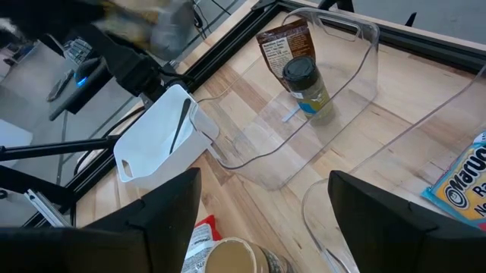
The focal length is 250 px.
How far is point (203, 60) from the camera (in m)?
0.653
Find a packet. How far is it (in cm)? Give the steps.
Position in the image: (285, 44)
Edges: (266, 65), (314, 48)
Apparent size = sqrt((314 - 266)**2 + (65 - 48)**2) = 51 px
Real size ~ 7.7 cm
Depth = focal length * real size / apparent size = 250 * 7.7 / 51 = 37.7 cm
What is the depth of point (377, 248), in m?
0.073
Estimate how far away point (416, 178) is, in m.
0.283
